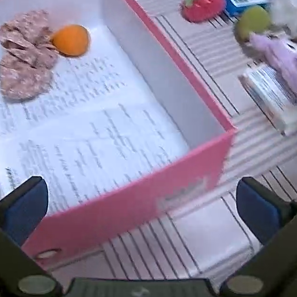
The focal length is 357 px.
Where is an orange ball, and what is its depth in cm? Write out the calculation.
Location: (70, 39)
Endpoints: (70, 24), (70, 57)
Apparent size = 57 - 24 = 33 px
Real size ≈ 4.2 cm
Depth = focal length * real size / apparent size = 357 * 4.2 / 33 = 45.4 cm
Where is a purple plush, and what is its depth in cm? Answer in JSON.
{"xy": [296, 64], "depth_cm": 37.4}
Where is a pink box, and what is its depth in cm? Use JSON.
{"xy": [116, 215], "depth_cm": 26.7}
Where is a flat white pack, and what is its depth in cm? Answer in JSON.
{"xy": [275, 101], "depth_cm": 38.0}
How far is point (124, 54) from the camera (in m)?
0.453
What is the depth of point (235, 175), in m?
0.351
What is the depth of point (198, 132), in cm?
32.1
